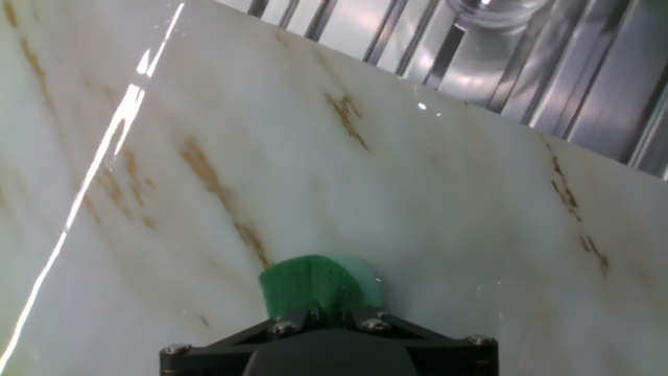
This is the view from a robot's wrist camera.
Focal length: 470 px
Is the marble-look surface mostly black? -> No, it's mostly whitish.
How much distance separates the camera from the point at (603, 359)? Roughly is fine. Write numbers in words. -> twenty-seven centimetres
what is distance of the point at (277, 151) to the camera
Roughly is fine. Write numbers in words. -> twenty-nine centimetres
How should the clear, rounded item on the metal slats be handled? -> Gently, as it may be glass.
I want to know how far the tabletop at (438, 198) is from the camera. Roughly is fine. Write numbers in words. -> twenty-eight centimetres
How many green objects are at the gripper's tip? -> There is one green object at the gripper's tip.
